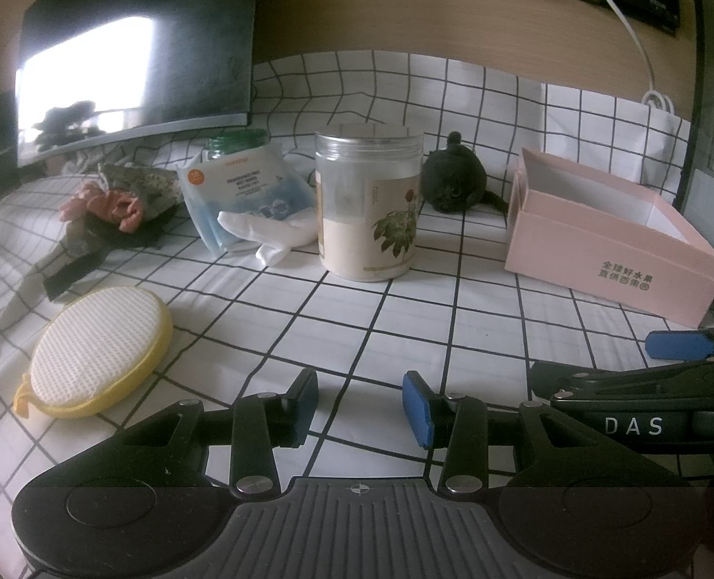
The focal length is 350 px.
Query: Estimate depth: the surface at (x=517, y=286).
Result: 24.5 centimeters
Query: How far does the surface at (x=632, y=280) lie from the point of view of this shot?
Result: 21.4 centimeters
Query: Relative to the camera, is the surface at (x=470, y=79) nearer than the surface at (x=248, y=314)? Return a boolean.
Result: False
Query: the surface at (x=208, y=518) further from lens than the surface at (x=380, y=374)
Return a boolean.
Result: False
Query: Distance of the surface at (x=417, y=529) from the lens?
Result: 4.7 centimeters
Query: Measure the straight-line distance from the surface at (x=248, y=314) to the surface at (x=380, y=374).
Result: 9.2 centimeters
